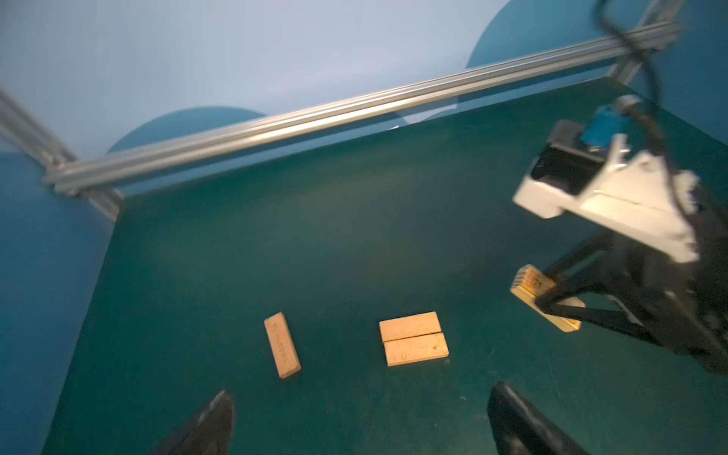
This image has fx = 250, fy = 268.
1. Would it be false to say the orange-printed plank located at (528, 281) is to the right of the loose plank located at (281, 345) from the camera's view?
no
2. If the loose plank located at (281, 345) were slid left in the camera's view with the gripper held still, would the two get closer?
no
